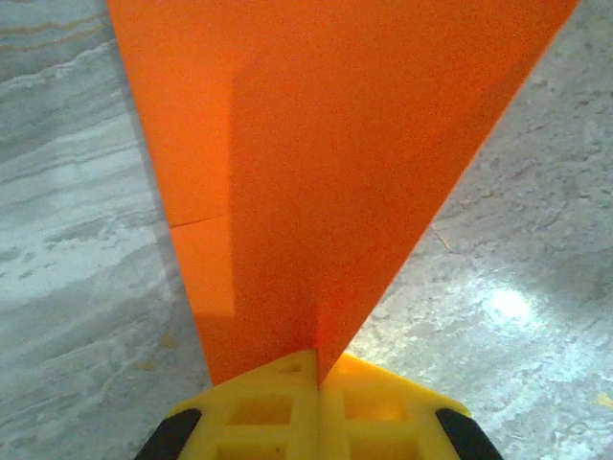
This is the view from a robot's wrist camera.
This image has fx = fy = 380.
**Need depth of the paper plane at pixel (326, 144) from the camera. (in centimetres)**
9.3 cm

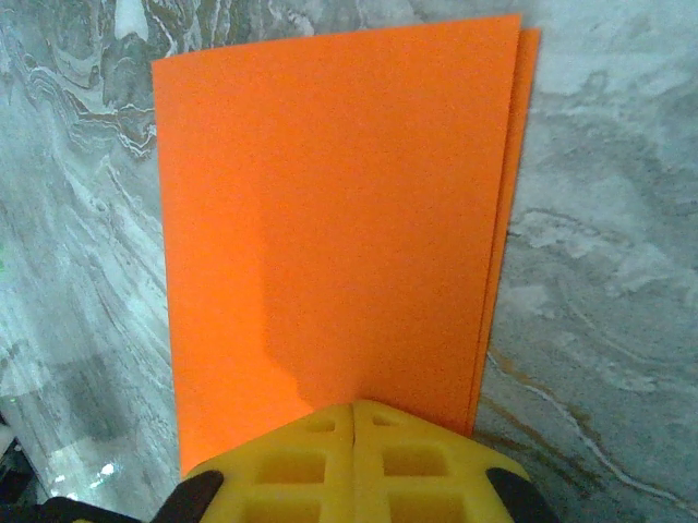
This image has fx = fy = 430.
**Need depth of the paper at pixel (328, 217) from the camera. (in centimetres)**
8.7 cm

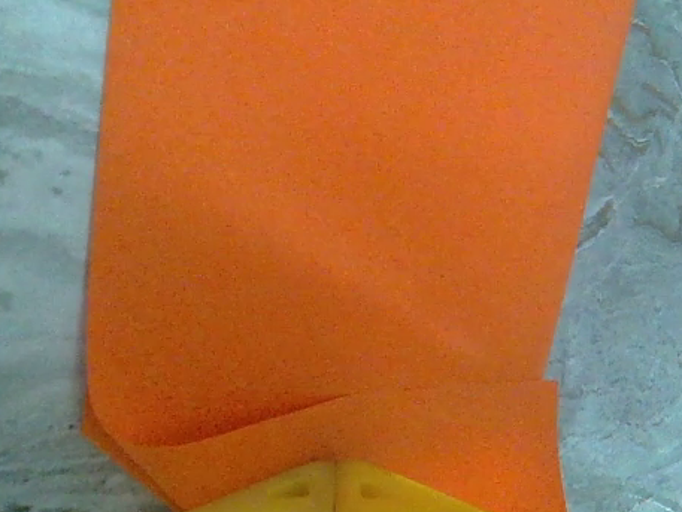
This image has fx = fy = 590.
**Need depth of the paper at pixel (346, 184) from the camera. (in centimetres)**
8.3 cm

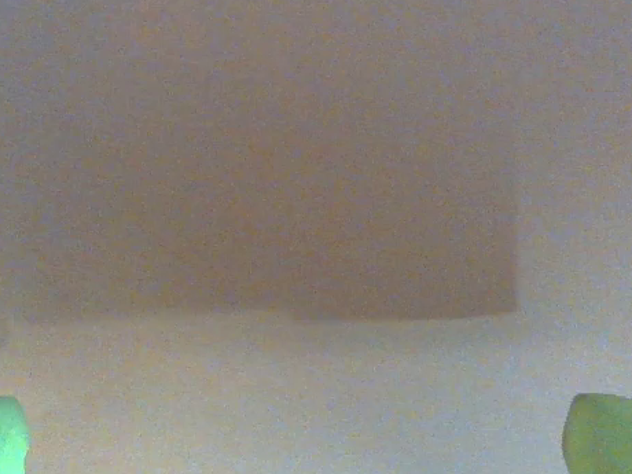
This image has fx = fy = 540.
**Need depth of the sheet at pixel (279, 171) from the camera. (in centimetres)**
10.3 cm

